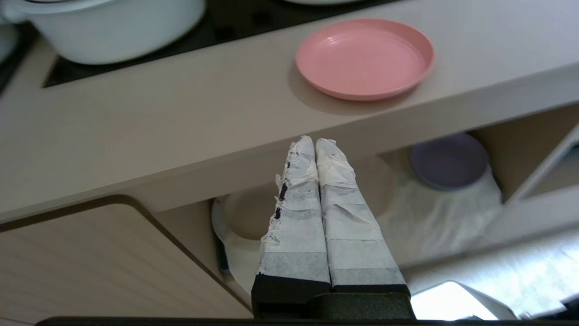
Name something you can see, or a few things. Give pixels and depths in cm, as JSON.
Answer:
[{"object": "beige plate", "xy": [247, 212], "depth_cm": 80.1}, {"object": "purple plate", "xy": [448, 159], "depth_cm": 80.6}]

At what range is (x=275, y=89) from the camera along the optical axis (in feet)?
1.465

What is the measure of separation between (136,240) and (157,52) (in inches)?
13.59

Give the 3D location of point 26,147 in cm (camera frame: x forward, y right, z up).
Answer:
(43.8, -39.7, 2.8)

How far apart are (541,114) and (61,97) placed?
0.938 m

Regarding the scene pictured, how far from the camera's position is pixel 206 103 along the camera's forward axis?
0.447 metres

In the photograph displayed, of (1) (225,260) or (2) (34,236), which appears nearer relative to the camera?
(2) (34,236)

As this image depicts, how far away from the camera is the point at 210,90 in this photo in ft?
1.529

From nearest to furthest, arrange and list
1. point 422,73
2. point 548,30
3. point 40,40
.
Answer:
1. point 422,73
2. point 548,30
3. point 40,40

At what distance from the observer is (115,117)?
45.4 centimetres

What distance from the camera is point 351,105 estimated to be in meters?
0.404

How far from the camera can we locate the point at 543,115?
610mm

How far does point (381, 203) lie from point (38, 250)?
704 millimetres

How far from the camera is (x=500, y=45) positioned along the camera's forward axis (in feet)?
1.454

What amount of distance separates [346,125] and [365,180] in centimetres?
45.7

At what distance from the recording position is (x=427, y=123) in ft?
1.397

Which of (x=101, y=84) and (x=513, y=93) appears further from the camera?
(x=101, y=84)

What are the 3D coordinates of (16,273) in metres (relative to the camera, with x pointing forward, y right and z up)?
(0.480, -0.451, -0.176)
